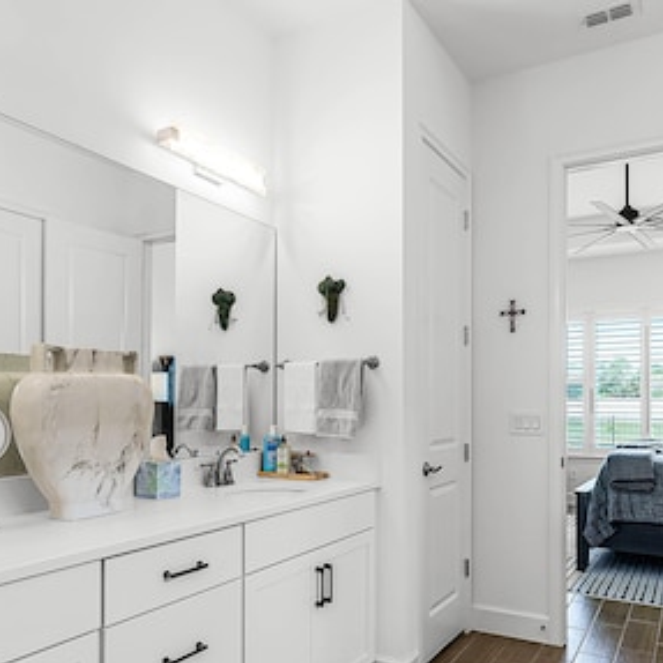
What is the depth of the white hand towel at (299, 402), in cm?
274.8
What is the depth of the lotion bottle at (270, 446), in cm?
278.7
